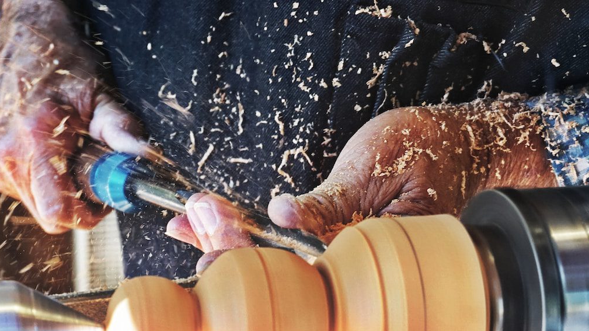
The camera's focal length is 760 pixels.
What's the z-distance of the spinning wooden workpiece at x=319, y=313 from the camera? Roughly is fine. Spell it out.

Thirty-five centimetres

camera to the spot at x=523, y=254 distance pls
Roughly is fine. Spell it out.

Thirty-five centimetres

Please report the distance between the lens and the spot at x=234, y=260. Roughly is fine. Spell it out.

Thirty-five centimetres

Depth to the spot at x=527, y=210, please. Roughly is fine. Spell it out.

Thirty-five centimetres

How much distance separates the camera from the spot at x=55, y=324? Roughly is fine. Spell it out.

Thirty-four centimetres

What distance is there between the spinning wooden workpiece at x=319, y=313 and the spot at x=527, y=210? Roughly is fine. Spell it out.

Eleven centimetres

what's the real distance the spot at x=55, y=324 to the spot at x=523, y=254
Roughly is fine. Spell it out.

Twenty-two centimetres

